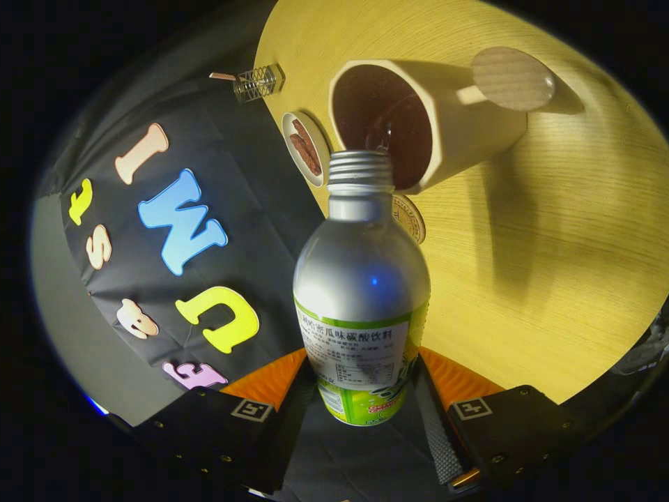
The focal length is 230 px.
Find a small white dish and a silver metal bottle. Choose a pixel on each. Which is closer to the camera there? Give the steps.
Small white dish: pixel (293, 116), depth: about 34.9 cm
Silver metal bottle: pixel (362, 288), depth: about 8.0 cm
Compare the depths: 8.0 < 34.9
Closer: silver metal bottle
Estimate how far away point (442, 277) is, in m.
0.36
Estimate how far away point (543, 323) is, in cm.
20.8
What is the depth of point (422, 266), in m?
0.09
